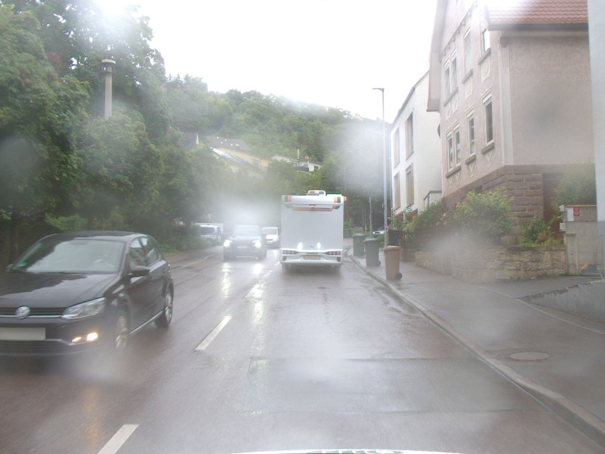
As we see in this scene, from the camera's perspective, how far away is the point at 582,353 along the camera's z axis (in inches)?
272

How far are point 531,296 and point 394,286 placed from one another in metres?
4.06

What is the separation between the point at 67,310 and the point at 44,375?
712 millimetres

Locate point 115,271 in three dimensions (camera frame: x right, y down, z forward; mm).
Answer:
(-2211, 505, 7291)

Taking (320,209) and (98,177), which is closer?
(98,177)

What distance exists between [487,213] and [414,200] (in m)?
21.2

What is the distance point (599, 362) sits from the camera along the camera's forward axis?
6.49 m

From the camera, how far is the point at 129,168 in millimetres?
20408

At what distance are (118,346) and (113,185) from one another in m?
13.0

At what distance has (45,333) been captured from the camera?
702 centimetres

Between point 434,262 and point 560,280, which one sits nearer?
point 560,280

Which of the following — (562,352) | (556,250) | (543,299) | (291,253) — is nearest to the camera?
(562,352)

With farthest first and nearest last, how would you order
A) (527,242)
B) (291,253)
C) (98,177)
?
(291,253)
(98,177)
(527,242)

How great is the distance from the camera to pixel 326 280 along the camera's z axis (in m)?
18.2

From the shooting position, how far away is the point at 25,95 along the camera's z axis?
34.9ft

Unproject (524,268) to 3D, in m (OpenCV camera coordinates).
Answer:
(5.53, 0.99, 15.02)

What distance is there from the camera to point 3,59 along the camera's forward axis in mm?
10001

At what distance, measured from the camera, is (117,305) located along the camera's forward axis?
7.49 meters

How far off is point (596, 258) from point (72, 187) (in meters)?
14.2

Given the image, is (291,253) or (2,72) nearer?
(2,72)

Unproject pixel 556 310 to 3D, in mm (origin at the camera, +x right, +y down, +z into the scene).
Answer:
(4449, 1405, 10584)

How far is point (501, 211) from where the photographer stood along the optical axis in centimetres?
1565

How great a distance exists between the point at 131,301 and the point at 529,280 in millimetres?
10341
